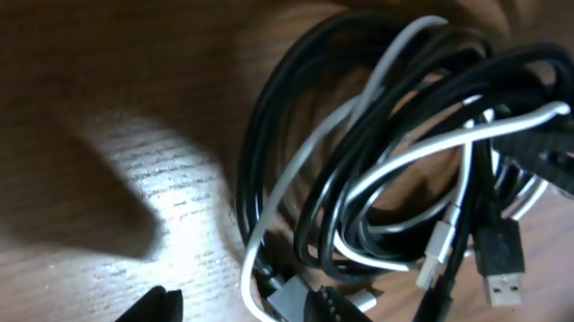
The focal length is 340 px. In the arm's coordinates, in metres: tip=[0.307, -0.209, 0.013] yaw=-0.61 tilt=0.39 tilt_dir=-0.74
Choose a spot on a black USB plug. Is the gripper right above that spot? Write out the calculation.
Black USB plug: pixel (501, 263)
Spot straight below the gripper: (215, 254)
Gap right in the picture: about 0.105 m
Gap up in the picture: about -0.013 m
Picture right, in the arm's axes = (cos(yaw), sin(yaw)) = (cos(-0.61), sin(-0.61)) = (0.820, -0.573)
Picture up, in the arm's axes = (-sin(yaw), cos(yaw)) = (0.573, 0.820)
Move = gap right * picture right + gap up * picture up = 0.105 * (0.820, -0.573) + (-0.013) * (0.573, 0.820) = (0.079, -0.071) m
Goal = tip + move = (0.307, -0.209) + (0.079, -0.071) = (0.386, -0.280) m
Distance to move = sqrt(0.079^2 + (-0.071)^2) = 0.106 m
Lined up (within 0.02 m)? 0.106 >= 0.02, so no
